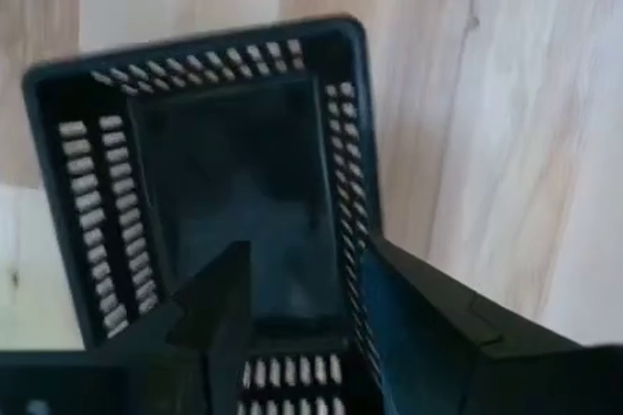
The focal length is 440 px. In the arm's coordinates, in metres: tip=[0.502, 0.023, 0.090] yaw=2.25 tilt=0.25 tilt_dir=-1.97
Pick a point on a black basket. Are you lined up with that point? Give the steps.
Black basket: at (201, 132)
Where the gripper would land: (314, 196)
Gap right in the image ≈ -0.050 m
Gap up in the image ≈ 0.029 m
Image right, in the arm's axes = (cos(yaw), sin(yaw)) = (cos(2.25), sin(2.25)) = (-0.628, 0.778)
Image up, in the arm's axes = (-sin(yaw), cos(yaw)) = (-0.778, -0.628)
Move = gap right × image right + gap up × image up = -0.050 × (-0.628, 0.778) + 0.029 × (-0.778, -0.628) = (0.009, -0.057) m
Goal = tip + move = (0.502, 0.023) + (0.009, -0.057) = (0.511, -0.034) m
Length of the move = √(0.009² + (-0.057)²) = 0.058 m
Lined up (within 0.02 m)? 0.058 ≥ 0.02, so no
